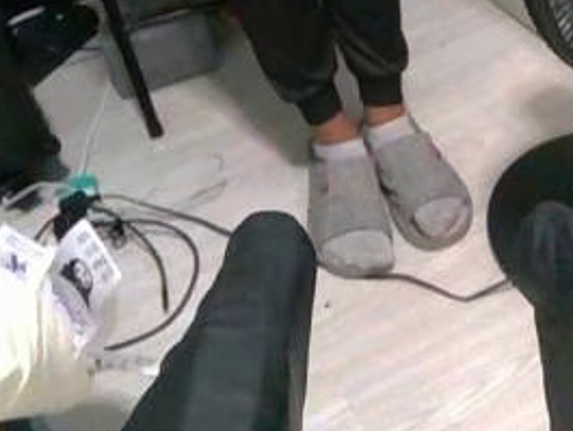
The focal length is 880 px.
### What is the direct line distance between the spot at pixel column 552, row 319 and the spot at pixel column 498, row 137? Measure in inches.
49.6 in

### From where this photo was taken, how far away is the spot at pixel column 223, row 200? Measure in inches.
52.4 in

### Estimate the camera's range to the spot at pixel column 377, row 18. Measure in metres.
1.167 m

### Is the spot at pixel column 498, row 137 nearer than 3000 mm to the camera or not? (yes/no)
Yes

